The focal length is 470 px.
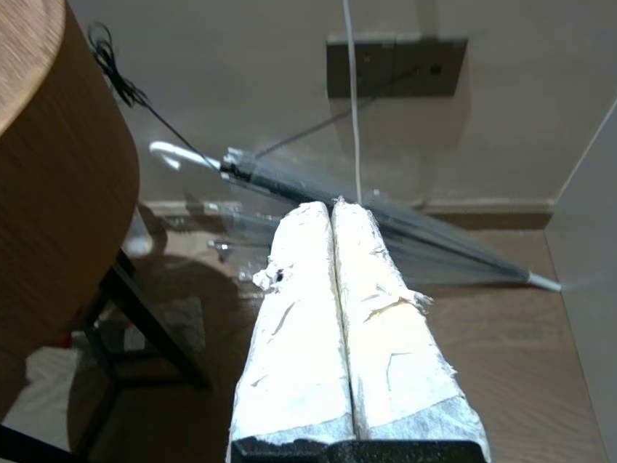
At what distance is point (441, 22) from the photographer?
0.578m

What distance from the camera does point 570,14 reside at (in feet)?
1.850

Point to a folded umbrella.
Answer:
(378,211)

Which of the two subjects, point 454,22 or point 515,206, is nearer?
point 454,22

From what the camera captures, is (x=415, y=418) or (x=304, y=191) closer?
(x=415, y=418)

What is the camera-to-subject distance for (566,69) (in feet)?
2.063

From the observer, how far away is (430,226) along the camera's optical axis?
799mm

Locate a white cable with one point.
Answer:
[352, 91]

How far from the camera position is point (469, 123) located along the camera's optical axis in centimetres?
71.3

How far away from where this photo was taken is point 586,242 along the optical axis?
2.473 ft

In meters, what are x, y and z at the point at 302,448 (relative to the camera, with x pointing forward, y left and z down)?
(0.067, 0.001, 0.032)

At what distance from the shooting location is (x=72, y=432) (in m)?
0.748

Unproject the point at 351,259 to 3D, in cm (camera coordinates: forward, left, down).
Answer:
(10.1, -0.9, 0.6)

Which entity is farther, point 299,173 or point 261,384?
point 299,173

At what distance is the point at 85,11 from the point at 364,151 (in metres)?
0.439

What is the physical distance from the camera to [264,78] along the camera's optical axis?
0.651 metres

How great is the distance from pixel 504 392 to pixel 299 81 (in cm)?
57.8

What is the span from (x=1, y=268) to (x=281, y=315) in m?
0.275

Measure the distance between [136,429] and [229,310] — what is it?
0.822 feet
